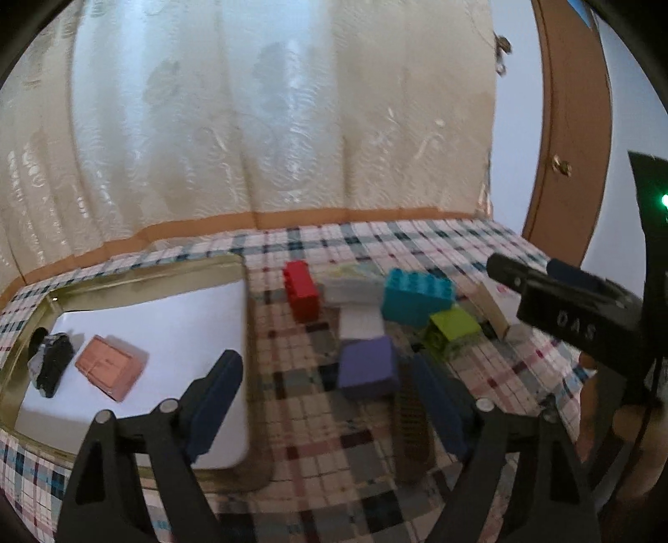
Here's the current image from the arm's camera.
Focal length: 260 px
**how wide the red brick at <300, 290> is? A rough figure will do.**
30 mm.

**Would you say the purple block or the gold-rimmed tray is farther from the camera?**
The gold-rimmed tray.

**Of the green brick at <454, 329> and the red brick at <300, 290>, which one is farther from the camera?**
The red brick.

